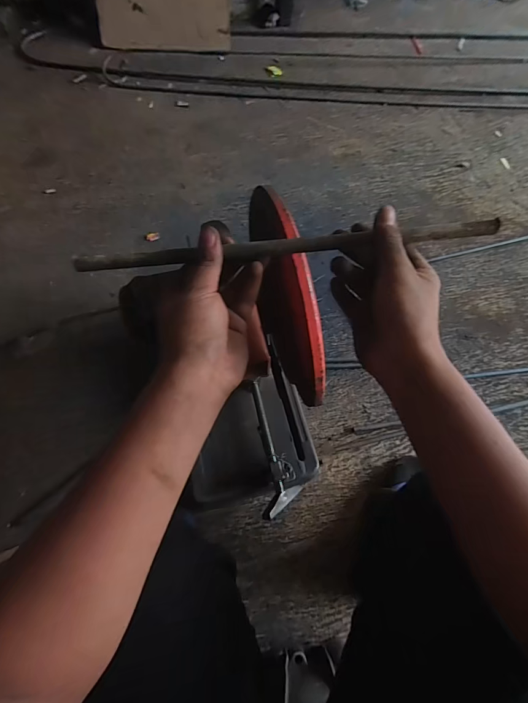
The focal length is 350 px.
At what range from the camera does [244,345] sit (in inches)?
11.42

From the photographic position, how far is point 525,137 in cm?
127.1

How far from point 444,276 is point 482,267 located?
0.12m

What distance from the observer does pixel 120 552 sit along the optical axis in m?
0.22

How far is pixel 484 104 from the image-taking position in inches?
54.90

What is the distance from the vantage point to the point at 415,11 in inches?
69.52

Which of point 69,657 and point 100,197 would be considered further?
point 100,197

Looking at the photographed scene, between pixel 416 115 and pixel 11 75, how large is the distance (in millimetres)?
1549

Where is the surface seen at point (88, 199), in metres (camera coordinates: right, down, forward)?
(-0.542, -0.470, 1.073)

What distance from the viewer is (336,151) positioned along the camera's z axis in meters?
1.21

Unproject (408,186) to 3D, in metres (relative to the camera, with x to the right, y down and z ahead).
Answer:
(0.477, -0.543, 1.144)

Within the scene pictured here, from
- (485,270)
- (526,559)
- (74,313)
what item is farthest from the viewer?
(485,270)

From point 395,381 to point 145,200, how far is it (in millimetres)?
1067

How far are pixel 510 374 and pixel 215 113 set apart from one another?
4.302 feet

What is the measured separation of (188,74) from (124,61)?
25.6cm

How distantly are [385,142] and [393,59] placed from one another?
0.56m

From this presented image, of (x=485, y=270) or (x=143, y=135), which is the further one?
(x=143, y=135)

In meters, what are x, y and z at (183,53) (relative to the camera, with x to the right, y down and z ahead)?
(-0.340, -1.267, 1.472)

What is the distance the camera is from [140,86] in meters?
1.35

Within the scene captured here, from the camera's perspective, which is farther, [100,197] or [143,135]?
[143,135]

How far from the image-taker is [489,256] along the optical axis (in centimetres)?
101.7

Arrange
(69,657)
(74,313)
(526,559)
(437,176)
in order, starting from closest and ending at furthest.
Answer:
(69,657)
(526,559)
(74,313)
(437,176)

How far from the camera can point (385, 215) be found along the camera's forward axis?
0.27 metres
